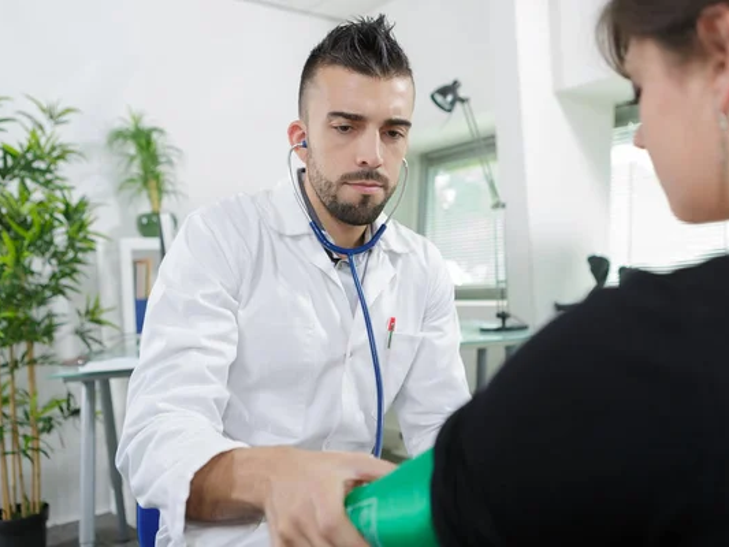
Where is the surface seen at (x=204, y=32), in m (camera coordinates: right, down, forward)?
(-0.90, -1.36, 3.55)

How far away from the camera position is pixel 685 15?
1.51 ft

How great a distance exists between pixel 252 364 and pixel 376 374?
221mm

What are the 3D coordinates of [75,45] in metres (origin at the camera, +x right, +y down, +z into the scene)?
(-1.44, -1.13, 3.13)

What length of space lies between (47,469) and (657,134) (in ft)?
10.6

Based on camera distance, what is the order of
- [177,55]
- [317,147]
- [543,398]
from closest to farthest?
[543,398], [317,147], [177,55]

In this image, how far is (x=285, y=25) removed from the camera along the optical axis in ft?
12.8

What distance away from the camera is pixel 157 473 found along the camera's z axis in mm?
750

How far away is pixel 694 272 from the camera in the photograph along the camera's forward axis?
0.38 metres

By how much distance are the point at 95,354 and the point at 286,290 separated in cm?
159

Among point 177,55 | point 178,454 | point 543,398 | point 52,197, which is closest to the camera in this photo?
point 543,398

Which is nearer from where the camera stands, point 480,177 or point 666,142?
point 666,142

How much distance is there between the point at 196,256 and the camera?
1.06 m

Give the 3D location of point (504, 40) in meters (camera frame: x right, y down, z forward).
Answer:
(0.65, -1.08, 2.93)

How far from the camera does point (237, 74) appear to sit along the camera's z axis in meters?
3.67

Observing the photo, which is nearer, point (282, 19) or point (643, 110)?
point (643, 110)

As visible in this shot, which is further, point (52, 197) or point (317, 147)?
point (52, 197)

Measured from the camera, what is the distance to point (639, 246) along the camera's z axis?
3084 mm

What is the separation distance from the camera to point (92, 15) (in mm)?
3186

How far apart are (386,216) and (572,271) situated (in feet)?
5.93

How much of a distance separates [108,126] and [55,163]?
0.55 m

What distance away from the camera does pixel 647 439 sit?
332 millimetres

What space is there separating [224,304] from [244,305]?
69 millimetres
